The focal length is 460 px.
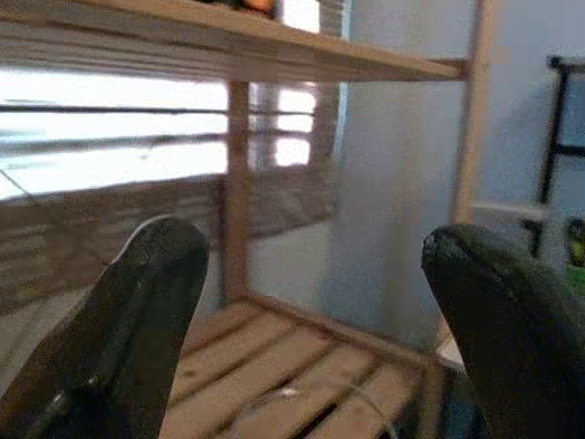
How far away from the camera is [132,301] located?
68 millimetres

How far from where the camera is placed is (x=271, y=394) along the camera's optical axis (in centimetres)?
75.2

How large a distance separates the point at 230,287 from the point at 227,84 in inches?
17.65

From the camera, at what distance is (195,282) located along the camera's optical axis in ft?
0.323

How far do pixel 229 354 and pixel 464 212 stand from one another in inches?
19.56

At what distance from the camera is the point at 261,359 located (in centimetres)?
86.3

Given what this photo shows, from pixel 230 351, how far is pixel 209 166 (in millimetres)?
374

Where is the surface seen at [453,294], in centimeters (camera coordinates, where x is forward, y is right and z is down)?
(9.3, 3.2, 1.5)

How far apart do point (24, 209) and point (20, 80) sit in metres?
0.194

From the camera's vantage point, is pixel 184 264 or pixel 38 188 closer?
pixel 184 264

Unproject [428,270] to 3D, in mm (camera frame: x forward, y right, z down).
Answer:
(105, 31, 12)

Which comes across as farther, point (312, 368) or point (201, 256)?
point (312, 368)

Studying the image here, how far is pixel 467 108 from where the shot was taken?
745 millimetres

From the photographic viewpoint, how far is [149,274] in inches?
2.89

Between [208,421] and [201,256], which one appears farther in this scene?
[208,421]

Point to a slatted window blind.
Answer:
[88, 161]

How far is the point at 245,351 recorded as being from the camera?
0.881m

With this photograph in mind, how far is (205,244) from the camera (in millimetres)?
103
